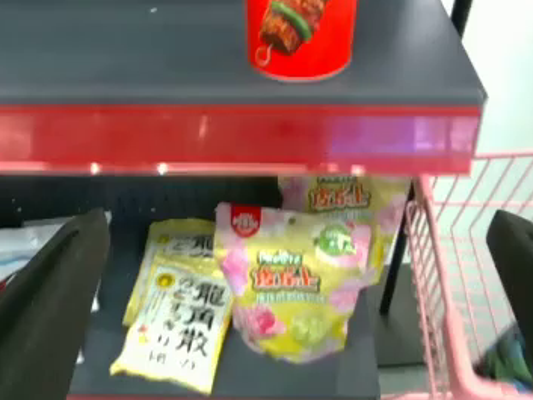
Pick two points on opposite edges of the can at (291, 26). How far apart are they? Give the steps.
Actual size ≈ 6.2 cm
Opposite edges: (246, 26), (354, 26)
Size in the image = 354 - 246 = 108 px
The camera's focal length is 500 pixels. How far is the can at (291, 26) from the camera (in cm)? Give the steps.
Distance = focal length × actual size / size in the image = 500 × 6.2 / 108 = 28.7 cm
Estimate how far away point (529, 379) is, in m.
0.423
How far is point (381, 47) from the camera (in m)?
0.325
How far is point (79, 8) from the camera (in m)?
0.393
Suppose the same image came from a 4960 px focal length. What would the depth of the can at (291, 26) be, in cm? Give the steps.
Distance = focal length × actual size / size in the image = 4960 × 6.2 / 108 = 284.7 cm
